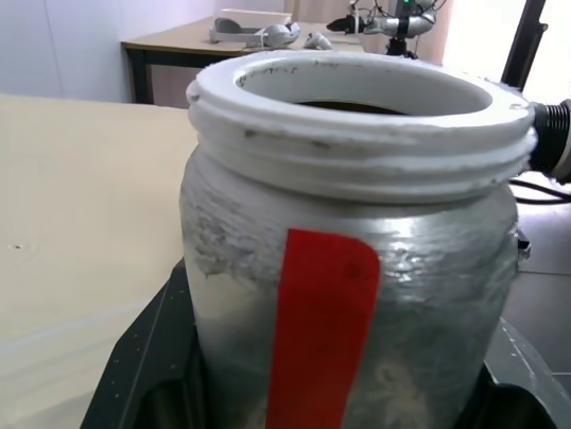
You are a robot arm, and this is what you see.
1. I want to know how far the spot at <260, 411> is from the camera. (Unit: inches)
2.3 in from the camera.
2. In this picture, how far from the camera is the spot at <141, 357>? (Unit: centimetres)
Looks like 5.9 cm.
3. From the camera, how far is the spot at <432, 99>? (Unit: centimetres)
6.6 cm or so.
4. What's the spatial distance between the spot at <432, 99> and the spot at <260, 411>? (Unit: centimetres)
Straight line: 5.3 cm.
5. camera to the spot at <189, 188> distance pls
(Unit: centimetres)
That's 6.1 cm.
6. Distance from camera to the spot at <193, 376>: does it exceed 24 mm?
Yes.
